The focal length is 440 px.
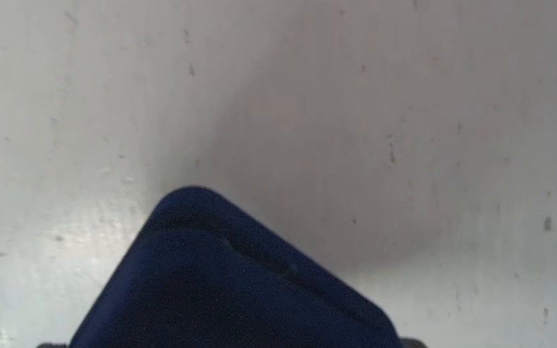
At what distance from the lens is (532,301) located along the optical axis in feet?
0.454

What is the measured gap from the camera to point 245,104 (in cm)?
11.6

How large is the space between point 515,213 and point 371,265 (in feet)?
0.126

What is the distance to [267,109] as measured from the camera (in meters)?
0.116

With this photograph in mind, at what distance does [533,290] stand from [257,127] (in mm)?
85

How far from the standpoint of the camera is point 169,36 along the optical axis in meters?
0.109

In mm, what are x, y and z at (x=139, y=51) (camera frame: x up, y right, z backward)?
(31, -37, -110)

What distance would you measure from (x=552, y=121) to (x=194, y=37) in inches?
3.56

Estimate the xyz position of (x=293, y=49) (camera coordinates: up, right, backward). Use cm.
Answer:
(3.0, 0.3, -11.2)

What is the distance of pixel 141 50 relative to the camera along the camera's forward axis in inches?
4.31

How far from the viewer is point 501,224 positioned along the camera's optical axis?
0.130m

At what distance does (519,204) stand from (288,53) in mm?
70

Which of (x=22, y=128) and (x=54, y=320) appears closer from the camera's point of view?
(x=22, y=128)

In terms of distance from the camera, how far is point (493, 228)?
0.426 feet

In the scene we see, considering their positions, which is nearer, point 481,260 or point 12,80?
point 12,80

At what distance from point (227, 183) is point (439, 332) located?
7.1cm

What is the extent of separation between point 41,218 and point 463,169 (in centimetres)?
11.8

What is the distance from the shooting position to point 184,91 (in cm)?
11.4

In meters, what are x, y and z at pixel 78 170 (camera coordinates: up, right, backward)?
(0.001, -0.058, -0.120)

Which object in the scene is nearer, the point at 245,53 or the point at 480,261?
the point at 245,53

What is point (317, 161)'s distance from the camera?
12.1cm
